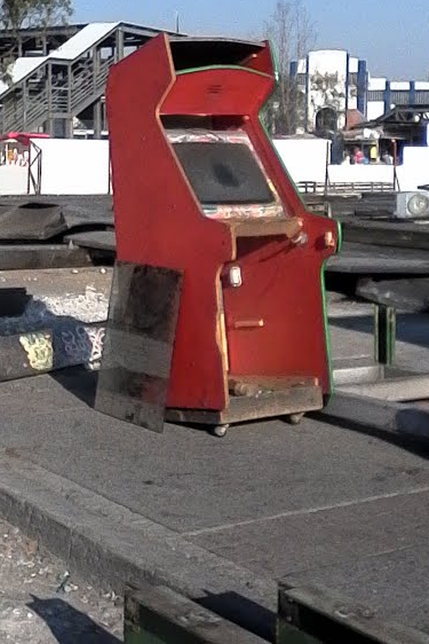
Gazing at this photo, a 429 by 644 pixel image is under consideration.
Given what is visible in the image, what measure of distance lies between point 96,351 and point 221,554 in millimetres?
3956

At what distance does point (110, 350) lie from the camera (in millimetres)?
7177

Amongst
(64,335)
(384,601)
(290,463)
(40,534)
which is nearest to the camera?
(384,601)

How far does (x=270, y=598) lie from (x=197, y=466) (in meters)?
1.91

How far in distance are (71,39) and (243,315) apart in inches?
2271

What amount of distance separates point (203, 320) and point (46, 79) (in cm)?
5493

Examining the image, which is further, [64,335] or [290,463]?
[64,335]

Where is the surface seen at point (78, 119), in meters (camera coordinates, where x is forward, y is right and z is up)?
(65.33, -7.33, 10.86)

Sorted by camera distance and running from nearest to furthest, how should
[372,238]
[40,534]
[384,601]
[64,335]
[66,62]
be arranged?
[384,601] → [40,534] → [64,335] → [372,238] → [66,62]

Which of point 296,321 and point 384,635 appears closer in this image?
point 384,635

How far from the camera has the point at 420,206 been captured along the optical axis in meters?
21.5

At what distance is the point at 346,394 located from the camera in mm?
7237

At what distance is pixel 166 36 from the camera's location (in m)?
6.66

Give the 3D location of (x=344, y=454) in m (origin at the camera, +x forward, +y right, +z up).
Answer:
(6.60, 0.70, -0.70)

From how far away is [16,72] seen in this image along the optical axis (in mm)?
61461

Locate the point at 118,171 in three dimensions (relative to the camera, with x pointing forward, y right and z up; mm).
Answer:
(7038, -556, 869)

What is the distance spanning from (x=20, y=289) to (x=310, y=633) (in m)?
7.92

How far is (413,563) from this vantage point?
4927 mm

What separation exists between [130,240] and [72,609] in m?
2.69

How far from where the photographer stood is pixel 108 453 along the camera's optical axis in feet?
21.7

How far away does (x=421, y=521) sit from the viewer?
5446 millimetres

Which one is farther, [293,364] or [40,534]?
[293,364]

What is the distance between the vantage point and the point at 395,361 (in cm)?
949
